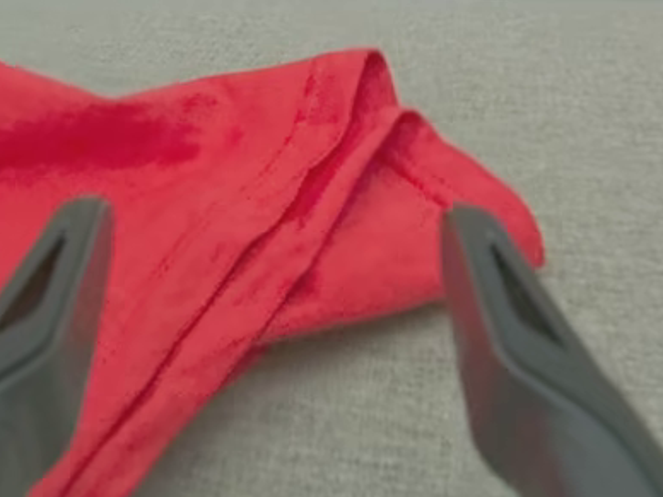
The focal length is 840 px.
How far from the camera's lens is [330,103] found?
22.6 centimetres

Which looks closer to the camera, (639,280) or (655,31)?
(639,280)

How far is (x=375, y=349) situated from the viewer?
7.51 inches

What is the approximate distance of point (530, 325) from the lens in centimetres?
8.9

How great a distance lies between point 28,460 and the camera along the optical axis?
0.265ft

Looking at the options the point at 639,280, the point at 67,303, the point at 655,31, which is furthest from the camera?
the point at 655,31

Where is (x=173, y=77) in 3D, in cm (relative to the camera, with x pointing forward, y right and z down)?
(29.1, -5.6, -6.1)

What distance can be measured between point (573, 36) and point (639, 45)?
0.94 inches

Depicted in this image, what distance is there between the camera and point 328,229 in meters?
0.20

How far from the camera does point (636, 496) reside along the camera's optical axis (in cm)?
7.1

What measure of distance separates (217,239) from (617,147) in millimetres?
126

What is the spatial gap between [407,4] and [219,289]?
21.1 centimetres

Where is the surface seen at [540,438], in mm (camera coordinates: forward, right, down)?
(78, 19, 17)

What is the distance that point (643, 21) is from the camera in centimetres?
32.6

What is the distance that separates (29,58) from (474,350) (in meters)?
0.27

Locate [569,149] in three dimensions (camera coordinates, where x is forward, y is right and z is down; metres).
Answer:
(0.247, 0.069, -0.030)

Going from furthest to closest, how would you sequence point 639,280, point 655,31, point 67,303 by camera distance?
point 655,31 > point 639,280 > point 67,303

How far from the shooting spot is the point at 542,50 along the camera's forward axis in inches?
11.99

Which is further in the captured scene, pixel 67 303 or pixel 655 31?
pixel 655 31

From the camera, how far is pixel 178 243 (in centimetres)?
19.3

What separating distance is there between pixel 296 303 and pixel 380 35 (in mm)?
169

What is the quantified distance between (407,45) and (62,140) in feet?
0.49
